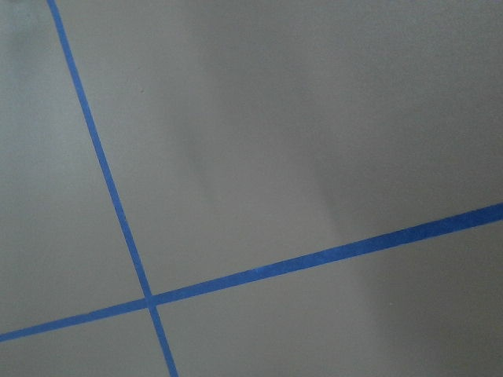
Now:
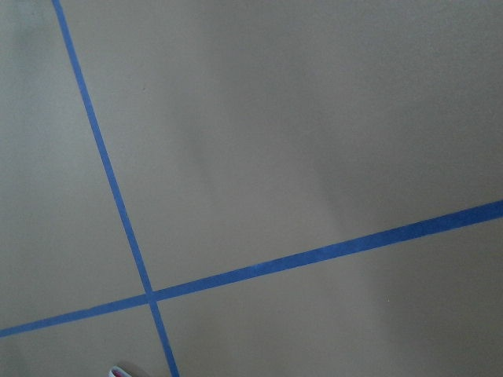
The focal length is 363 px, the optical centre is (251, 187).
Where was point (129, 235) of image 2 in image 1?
[127, 238]
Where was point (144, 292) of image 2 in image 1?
[143, 296]
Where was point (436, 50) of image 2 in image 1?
[437, 52]
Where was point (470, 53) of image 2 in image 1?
[471, 55]
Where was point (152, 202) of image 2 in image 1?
[151, 205]
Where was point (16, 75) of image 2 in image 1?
[11, 77]
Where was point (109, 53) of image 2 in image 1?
[106, 55]
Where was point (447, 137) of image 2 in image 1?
[448, 140]
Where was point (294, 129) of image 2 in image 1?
[294, 131]
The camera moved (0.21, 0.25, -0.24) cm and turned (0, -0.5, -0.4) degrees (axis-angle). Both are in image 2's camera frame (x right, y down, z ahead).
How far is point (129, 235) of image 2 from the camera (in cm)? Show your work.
Same point in image 1: (127, 238)
Lens distortion: small
Corrected for the turn = (127, 238) rotated by (0, 0.5, 0.4) degrees = (130, 237)
Parallax in y = 237 - 235 = 2 px, too small to triangulate
Depth by eye ≈ 36.4 cm
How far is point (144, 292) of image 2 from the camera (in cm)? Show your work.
Same point in image 1: (143, 296)
Lens distortion: small
Corrected for the turn = (143, 296) rotated by (0, 0.5, 0.4) degrees = (146, 295)
Parallax in y = 295 - 292 = 3 px, too small to triangulate
Depth by eye ≈ 36.1 cm
